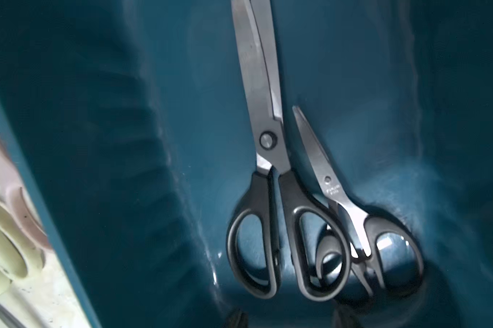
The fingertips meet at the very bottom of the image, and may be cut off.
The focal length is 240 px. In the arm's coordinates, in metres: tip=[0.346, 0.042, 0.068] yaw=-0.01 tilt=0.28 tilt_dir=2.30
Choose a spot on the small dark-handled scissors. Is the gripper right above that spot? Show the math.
Small dark-handled scissors: pixel (369, 225)
Going straight down, the gripper lands at: (293, 257)
Gap right in the image ~ 0.041 m
Gap up in the image ~ 0.019 m
Image right, in the arm's axes = (cos(yaw), sin(yaw)) = (cos(-0.01), sin(-0.01)) = (1.000, -0.010)
Image up, in the arm's axes = (-sin(yaw), cos(yaw)) = (0.010, 1.000)
Move = gap right * image right + gap up * image up = 0.041 * (1.000, -0.010) + 0.019 * (0.010, 1.000) = (0.041, 0.019) m
Target = tip + move = (0.346, 0.042) + (0.041, 0.019) = (0.387, 0.061) m
Distance to move = sqrt(0.041**2 + 0.019**2) = 0.045 m
Lined up (within 0.02 m)? 0.045 >= 0.02, so no
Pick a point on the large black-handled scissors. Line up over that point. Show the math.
Large black-handled scissors: pixel (251, 10)
Going straight down, the gripper lands at: (293, 257)
Gap right in the image ~ -0.024 m
Gap up in the image ~ 0.119 m
Image right, in the arm's axes = (cos(yaw), sin(yaw)) = (cos(-0.01), sin(-0.01)) = (1.000, -0.010)
Image up, in the arm's axes = (-sin(yaw), cos(yaw)) = (0.010, 1.000)
Move = gap right * image right + gap up * image up = -0.024 * (1.000, -0.010) + 0.119 * (0.010, 1.000) = (-0.023, 0.119) m
Target = tip + move = (0.346, 0.042) + (-0.023, 0.119) = (0.323, 0.161) m
Distance to move = sqrt((-0.023)**2 + 0.119**2) = 0.121 m
Lined up before moving (within 0.02 m)? 0.121 >= 0.02, so no
